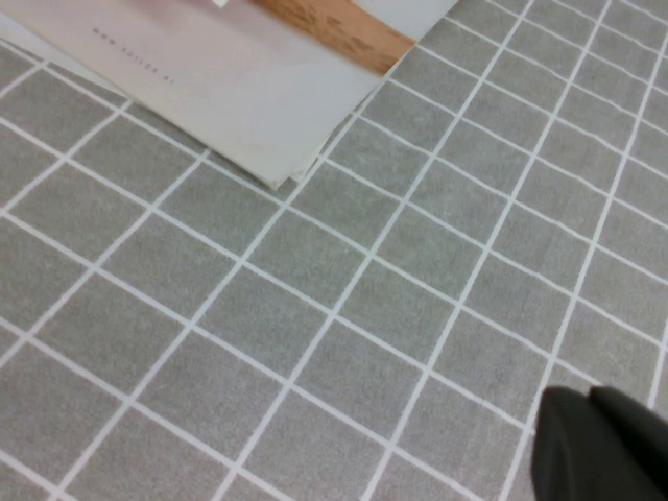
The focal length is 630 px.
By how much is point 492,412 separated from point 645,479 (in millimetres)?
195

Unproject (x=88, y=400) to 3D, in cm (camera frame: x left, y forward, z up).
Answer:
(9.3, 24.3, -5.2)

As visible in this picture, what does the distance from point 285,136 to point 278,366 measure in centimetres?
12.8

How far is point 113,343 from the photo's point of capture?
0.26m

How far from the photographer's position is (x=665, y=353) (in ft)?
1.02

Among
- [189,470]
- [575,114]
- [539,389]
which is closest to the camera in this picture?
[189,470]

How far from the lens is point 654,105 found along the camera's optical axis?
0.41m

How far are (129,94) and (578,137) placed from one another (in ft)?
0.84

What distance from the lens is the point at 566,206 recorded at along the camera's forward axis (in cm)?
34.9

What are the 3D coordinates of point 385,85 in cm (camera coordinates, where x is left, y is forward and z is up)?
(-3.1, 36.9, 10.4)

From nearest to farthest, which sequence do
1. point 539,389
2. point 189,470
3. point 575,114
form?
point 189,470 → point 539,389 → point 575,114

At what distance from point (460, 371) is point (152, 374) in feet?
0.43

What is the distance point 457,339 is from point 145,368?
13.7 cm

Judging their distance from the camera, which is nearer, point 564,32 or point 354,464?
point 354,464

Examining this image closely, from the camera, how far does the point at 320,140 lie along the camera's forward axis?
335mm

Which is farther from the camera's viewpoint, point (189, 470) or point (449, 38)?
point (449, 38)

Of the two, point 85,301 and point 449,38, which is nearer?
point 85,301

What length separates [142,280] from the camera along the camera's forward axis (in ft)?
0.90

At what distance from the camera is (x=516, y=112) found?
38.1 cm

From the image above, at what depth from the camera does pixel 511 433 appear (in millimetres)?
273

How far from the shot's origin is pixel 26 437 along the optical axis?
232 mm

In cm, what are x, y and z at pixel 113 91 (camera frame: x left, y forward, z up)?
(11.1, 32.4, 8.8)
